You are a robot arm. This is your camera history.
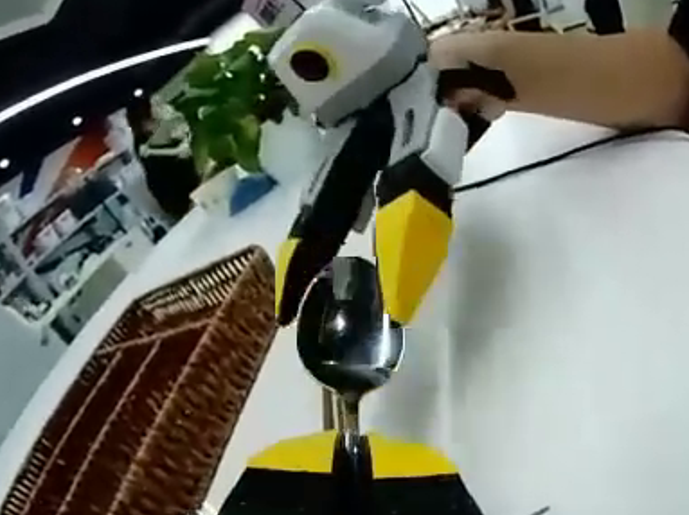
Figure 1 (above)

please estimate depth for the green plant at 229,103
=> 59.4 centimeters
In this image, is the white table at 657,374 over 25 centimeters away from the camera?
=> No
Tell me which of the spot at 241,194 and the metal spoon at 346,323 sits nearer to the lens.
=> The metal spoon at 346,323
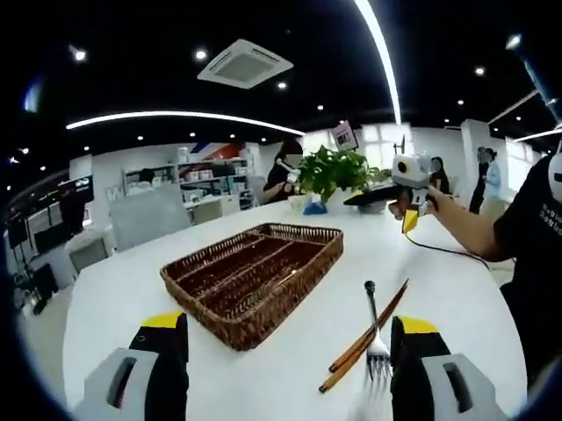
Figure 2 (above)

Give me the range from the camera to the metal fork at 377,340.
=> 17.2 centimeters
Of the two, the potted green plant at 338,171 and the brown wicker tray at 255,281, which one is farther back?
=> The potted green plant
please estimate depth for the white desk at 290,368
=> 15.5 centimeters
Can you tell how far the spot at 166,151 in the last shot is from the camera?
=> 393.7 centimeters
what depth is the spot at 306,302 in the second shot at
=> 27.0 centimeters
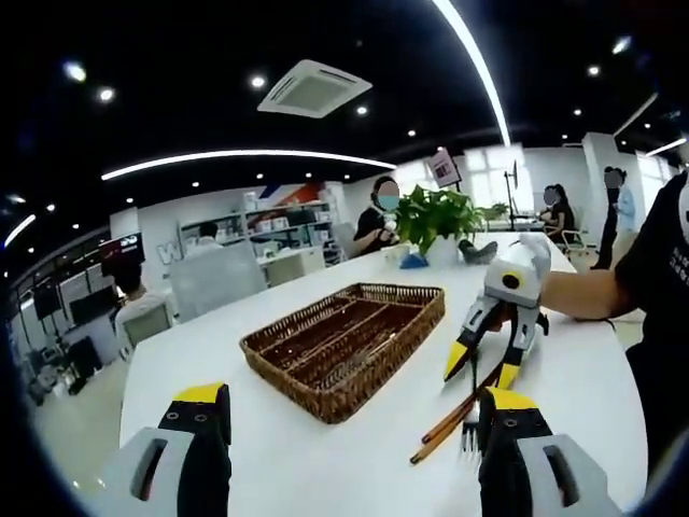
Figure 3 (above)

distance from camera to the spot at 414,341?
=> 33.9 centimeters
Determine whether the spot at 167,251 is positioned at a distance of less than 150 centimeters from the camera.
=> No
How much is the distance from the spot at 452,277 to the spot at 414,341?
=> 41.6 centimeters
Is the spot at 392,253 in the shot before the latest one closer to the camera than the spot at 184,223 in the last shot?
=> Yes
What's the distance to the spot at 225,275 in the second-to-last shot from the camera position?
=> 34.3 centimeters
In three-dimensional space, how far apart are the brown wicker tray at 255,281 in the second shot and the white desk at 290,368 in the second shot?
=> 17.2 centimeters
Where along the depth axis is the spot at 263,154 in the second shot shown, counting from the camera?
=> 582.4 centimeters
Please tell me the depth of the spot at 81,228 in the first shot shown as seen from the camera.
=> 342.1 centimeters
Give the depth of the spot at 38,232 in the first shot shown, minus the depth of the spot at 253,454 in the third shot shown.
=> 293.0 centimeters
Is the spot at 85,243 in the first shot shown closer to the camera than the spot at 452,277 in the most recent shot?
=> No
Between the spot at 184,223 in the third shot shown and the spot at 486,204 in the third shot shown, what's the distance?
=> 653.7 centimeters
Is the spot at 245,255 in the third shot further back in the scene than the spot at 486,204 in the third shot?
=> No
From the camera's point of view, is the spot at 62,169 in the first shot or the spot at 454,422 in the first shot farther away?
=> The spot at 62,169 in the first shot
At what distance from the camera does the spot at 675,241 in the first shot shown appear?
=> 15.1 centimeters
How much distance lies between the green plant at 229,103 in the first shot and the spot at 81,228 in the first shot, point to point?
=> 389.3 centimeters
